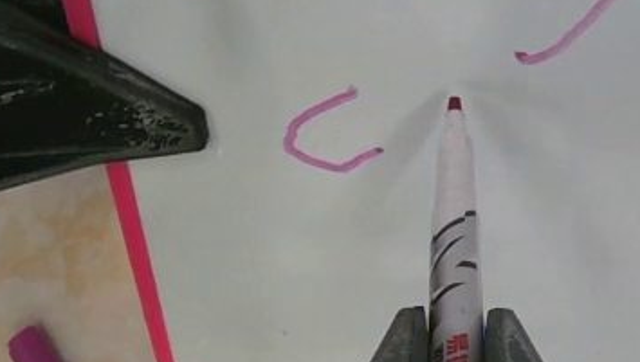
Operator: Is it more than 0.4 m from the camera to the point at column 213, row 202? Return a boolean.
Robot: False
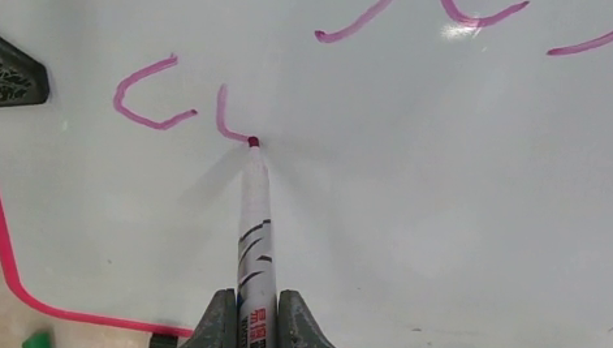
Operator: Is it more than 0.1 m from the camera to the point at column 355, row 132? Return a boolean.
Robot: True
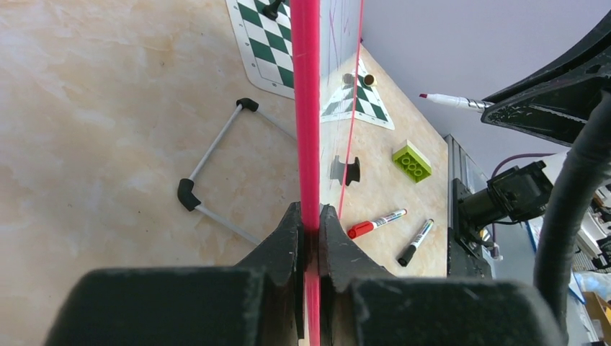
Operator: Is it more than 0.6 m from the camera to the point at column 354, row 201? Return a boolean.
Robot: False
